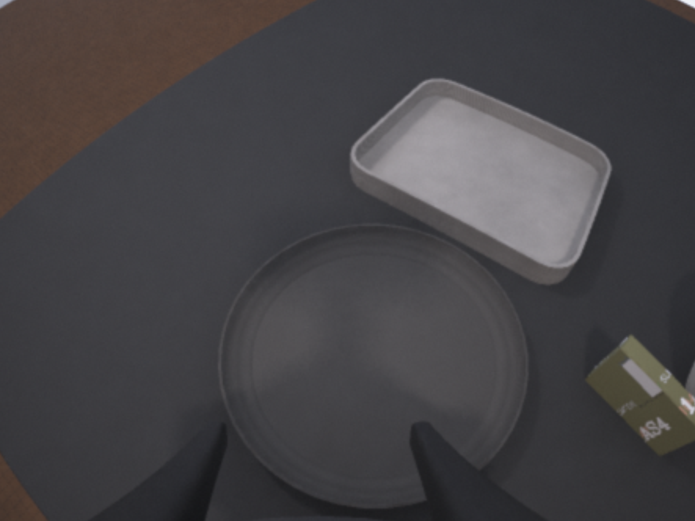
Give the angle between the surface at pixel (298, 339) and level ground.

Around 0 degrees.

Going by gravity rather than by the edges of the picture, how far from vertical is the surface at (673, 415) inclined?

Around 1 degree.

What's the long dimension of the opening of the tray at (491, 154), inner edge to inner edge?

Around 14.9 centimetres.

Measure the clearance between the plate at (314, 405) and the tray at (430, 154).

Around 1.4 centimetres.

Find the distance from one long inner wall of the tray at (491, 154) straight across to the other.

Around 12.0 centimetres.

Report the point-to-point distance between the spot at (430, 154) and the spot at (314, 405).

Around 18.4 centimetres.

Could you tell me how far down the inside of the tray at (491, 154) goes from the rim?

Around 1.5 centimetres.

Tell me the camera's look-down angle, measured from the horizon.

Around 55 degrees.

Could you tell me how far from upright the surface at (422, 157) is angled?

Around 90 degrees.

